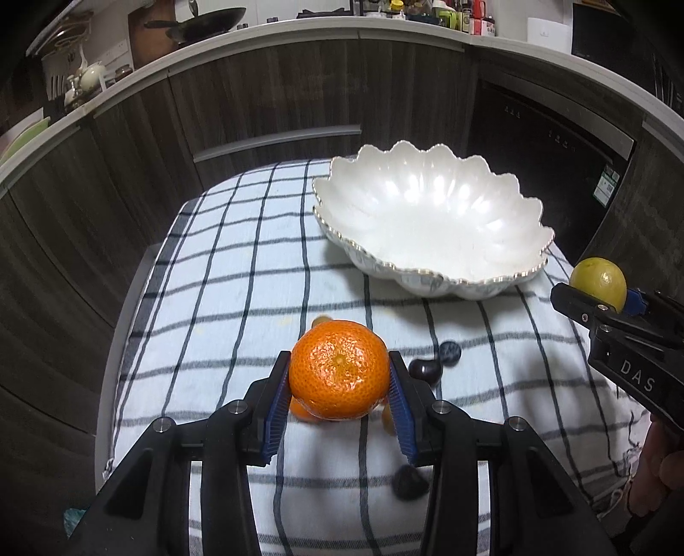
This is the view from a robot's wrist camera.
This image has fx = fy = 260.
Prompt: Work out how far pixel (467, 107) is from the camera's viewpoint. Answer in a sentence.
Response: The distance between the lens and pixel (467, 107) is 68.4 cm.

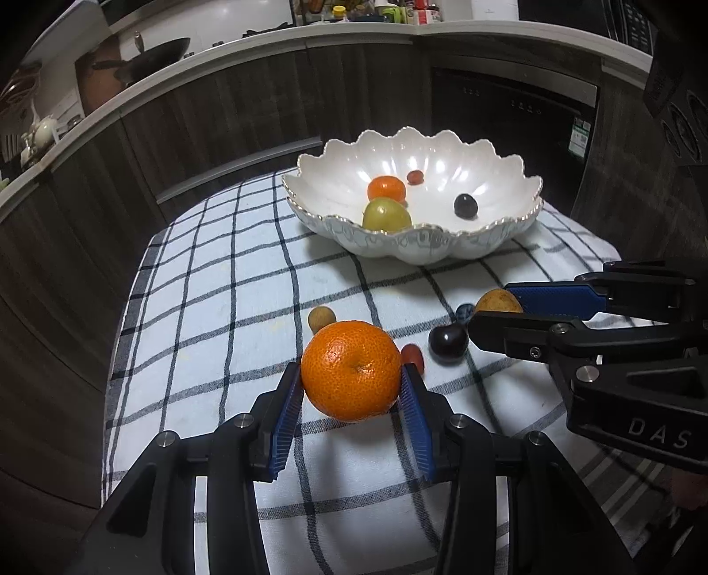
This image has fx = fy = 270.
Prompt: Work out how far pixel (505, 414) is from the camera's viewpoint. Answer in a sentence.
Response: The distance between the lens and pixel (505, 414) is 14.8 cm.

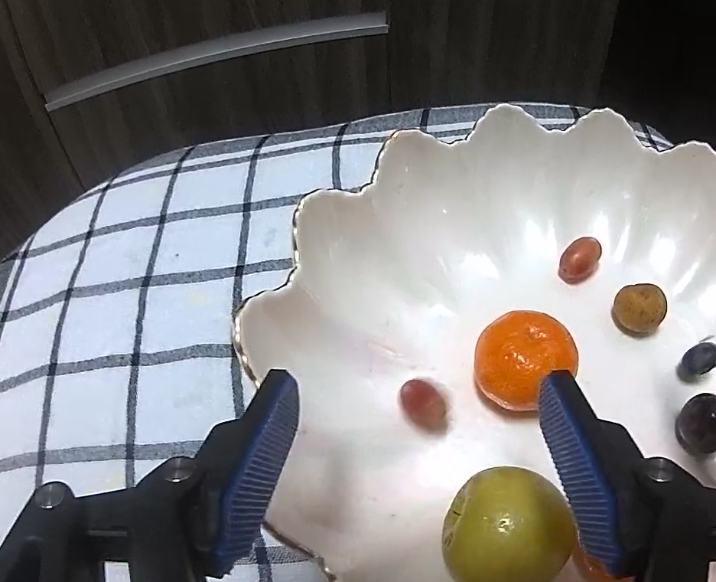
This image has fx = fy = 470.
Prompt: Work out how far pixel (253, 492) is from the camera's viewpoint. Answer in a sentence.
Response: The distance between the lens and pixel (253, 492) is 8.4 cm.

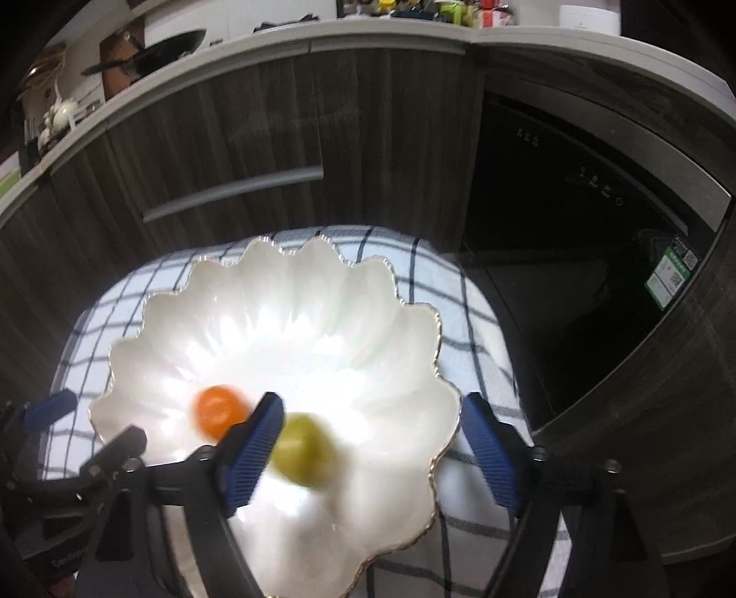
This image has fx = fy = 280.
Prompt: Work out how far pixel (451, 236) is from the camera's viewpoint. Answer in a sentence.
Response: The distance between the lens and pixel (451, 236) is 88.0 cm.

